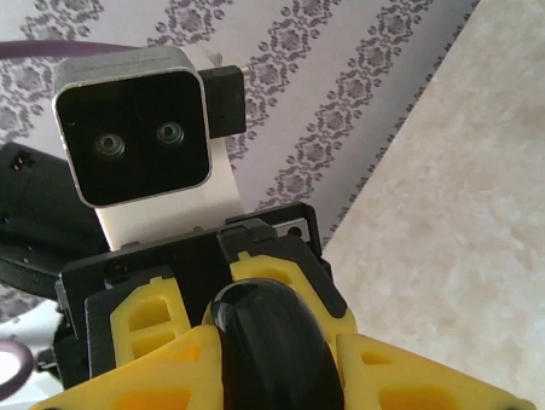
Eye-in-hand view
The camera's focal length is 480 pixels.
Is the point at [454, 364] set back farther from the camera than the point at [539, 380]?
Yes.
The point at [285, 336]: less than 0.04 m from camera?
No.
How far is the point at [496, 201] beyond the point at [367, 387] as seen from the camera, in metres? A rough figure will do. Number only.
0.44
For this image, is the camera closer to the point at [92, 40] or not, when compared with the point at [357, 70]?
Yes.
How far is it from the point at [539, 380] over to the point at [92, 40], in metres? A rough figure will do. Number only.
0.62
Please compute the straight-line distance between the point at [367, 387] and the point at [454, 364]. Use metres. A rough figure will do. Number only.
0.44
